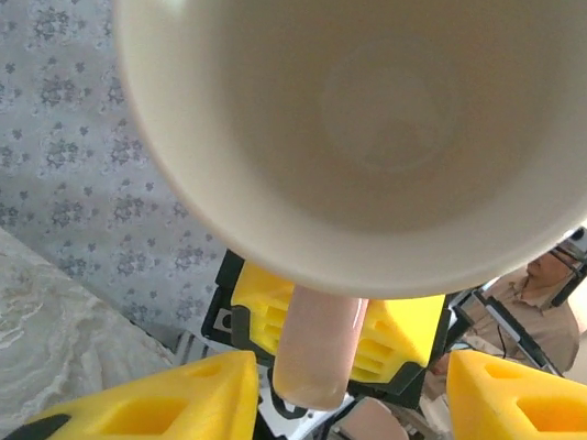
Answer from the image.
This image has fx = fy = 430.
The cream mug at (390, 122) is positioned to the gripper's right.
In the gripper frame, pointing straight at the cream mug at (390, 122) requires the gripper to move up.
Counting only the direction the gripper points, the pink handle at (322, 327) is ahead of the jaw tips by 16 mm.
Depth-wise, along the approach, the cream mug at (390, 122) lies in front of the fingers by 59 mm.
